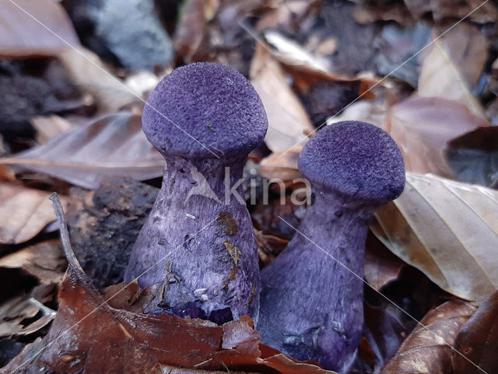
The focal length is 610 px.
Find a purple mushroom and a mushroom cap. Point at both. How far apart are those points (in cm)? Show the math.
Purple mushroom: at (200, 195), depth ≈ 13.7 cm
Mushroom cap: at (204, 114), depth ≈ 12.5 cm
Gap across the image ≈ 1.7 cm
Depth gap = 13.7 − 12.5 = 1.2 cm
Straight-line distance = √(gap across the image² + depth gap²) = √(1.7² + 1.2²) = 2.1 cm
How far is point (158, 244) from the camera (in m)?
0.139
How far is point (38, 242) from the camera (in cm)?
15.9
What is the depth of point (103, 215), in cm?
15.9
